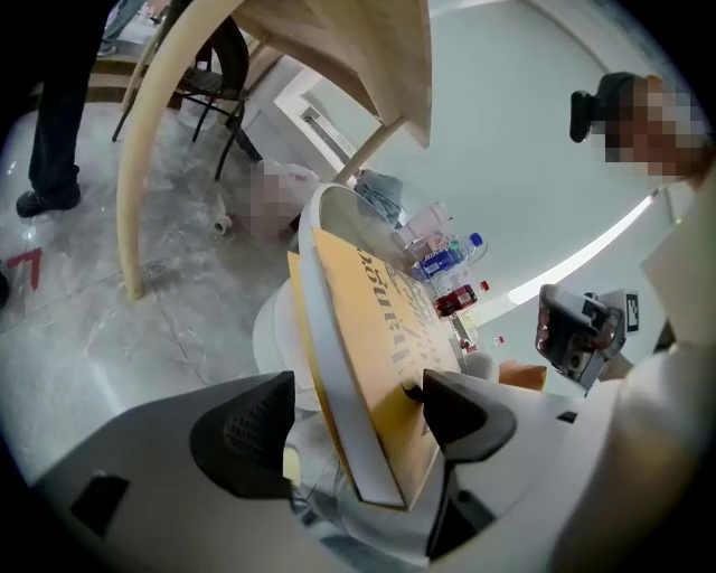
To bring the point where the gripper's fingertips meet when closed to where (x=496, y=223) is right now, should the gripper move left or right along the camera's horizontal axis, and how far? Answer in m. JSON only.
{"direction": "right", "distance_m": 0.676}

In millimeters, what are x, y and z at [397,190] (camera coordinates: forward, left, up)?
(729, -179, 467)

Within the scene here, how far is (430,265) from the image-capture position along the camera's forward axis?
47.2 centimetres

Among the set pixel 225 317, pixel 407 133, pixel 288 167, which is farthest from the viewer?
pixel 407 133

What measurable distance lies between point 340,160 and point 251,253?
780 millimetres

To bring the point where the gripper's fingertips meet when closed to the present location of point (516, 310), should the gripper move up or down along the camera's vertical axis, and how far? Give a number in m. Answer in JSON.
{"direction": "down", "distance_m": 0.069}

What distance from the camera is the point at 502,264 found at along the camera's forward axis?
29.05 inches

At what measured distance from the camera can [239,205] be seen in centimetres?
63.6

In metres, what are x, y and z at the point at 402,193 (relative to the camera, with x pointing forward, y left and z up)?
(0.807, -0.222, 0.505)

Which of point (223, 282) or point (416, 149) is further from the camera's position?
point (416, 149)

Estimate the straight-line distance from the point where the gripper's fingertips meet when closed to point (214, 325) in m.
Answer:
0.502

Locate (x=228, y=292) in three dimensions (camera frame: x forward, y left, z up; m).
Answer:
(0.457, 0.416, -0.013)

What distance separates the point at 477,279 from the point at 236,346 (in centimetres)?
111.2

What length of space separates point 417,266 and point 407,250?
0.569 feet

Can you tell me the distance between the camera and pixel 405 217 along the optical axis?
0.861m

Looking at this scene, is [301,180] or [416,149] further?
[416,149]

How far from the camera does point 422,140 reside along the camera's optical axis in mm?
457

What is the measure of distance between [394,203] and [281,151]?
2.238 feet

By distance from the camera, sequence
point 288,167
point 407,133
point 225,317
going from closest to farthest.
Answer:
point 225,317, point 288,167, point 407,133

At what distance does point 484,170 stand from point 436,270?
66.3 centimetres

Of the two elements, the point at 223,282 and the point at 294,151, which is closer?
the point at 223,282

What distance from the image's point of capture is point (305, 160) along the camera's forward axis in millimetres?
689

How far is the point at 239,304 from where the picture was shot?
1.540 ft

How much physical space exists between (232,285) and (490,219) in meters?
1.143

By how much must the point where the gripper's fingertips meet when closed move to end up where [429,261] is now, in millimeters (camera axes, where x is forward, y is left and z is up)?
(365, -196, 134)

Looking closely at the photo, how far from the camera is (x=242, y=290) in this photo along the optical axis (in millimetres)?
498

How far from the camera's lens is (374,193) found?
689 millimetres
